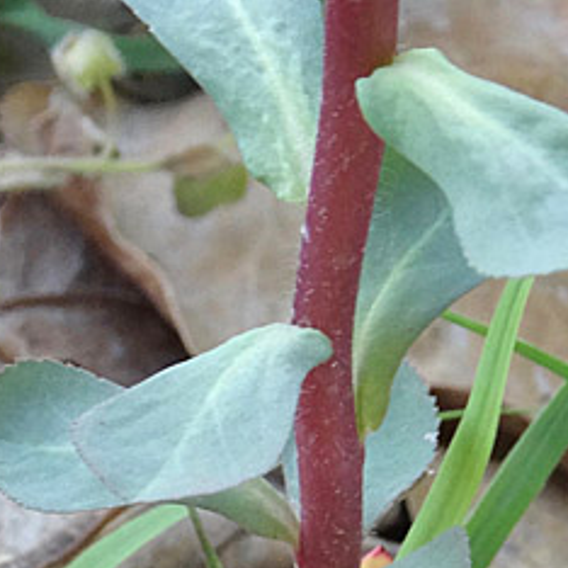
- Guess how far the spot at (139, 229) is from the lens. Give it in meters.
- 0.349 m
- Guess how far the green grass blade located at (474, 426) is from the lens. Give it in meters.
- 0.240 m
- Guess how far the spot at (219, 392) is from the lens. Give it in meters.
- 0.198 m
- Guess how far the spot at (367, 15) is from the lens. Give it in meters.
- 0.197 m
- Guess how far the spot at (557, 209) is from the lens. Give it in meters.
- 0.186 m
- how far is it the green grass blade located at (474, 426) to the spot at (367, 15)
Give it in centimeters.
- 5.8 cm
